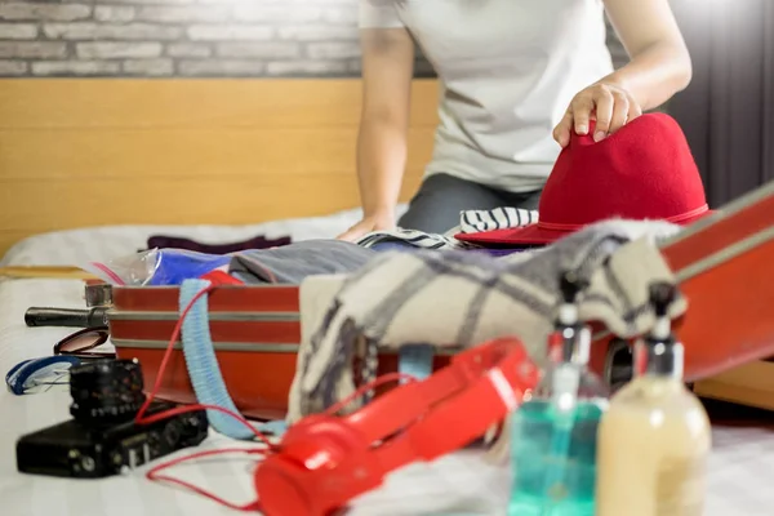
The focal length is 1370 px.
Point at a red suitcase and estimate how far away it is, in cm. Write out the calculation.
Pixel: (235, 342)
Endpoints: (109, 321), (446, 363)
Size in the image = √((446 - 109)² + (363 - 321)²) = 340 px
Actual size ≈ 42.1 cm
Depth = focal length × actual size / size in the image = 1370 × 42.1 / 340 = 169.6 cm
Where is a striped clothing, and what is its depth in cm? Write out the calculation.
Pixel: (463, 227)
Endpoints: (357, 244), (537, 214)
Size in the image = √((537 - 357)² + (244 - 214)²) = 182 px
Actual size ≈ 29.1 cm
Depth = focal length × actual size / size in the image = 1370 × 29.1 / 182 = 219.0 cm
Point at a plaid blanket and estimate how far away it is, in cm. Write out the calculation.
Pixel: (477, 302)
Endpoints: (299, 352), (675, 232)
Size in the image = √((675 - 299)² + (352 - 232)²) = 395 px
Actual size ≈ 43.0 cm
Depth = focal length × actual size / size in the image = 1370 × 43.0 / 395 = 149.1 cm
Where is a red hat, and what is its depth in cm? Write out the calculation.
Pixel: (613, 183)
Endpoints: (456, 238), (690, 155)
Size in the image = √((690 - 456)² + (238 - 155)²) = 248 px
Actual size ≈ 34.2 cm
Depth = focal length × actual size / size in the image = 1370 × 34.2 / 248 = 188.9 cm
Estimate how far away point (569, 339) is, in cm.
134.9
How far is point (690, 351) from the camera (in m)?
1.503
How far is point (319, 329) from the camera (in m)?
1.577
